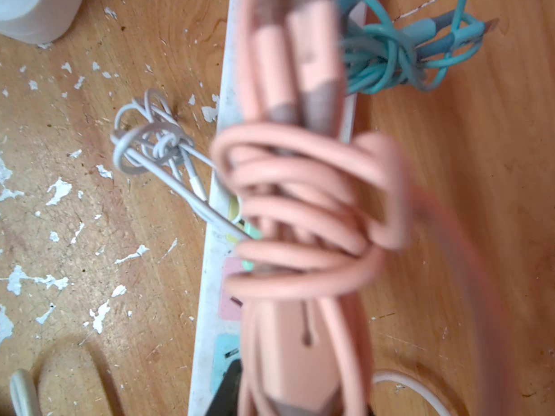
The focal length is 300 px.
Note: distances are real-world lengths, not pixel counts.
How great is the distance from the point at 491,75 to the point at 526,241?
11.5 centimetres

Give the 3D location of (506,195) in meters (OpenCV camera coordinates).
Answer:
(0.165, -0.009, 0.213)

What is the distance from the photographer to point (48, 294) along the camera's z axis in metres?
0.201

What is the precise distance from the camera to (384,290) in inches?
8.28

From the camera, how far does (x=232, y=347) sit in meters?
0.179

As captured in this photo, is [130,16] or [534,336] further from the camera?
[534,336]

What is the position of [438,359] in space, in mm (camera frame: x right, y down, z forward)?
(116, 101, 215)

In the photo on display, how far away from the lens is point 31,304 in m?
0.201

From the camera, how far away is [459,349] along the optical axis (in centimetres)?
21.6

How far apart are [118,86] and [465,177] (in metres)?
0.240

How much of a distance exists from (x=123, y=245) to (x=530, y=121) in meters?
0.293

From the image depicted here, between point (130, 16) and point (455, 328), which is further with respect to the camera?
point (455, 328)

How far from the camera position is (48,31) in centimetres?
18.0

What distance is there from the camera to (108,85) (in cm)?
19.5

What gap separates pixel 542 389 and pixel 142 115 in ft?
1.114

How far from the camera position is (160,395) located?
0.685 ft

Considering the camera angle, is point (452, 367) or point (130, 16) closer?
point (130, 16)
